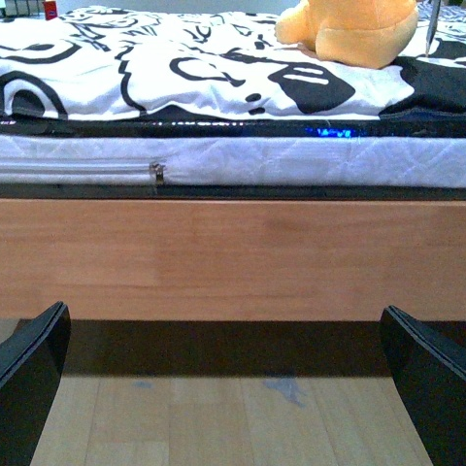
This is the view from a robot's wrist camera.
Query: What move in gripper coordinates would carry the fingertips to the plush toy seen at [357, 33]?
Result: Right: 177 millimetres, up: 54 millimetres, forward: 397 millimetres.
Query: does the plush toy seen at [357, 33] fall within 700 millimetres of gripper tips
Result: Yes.
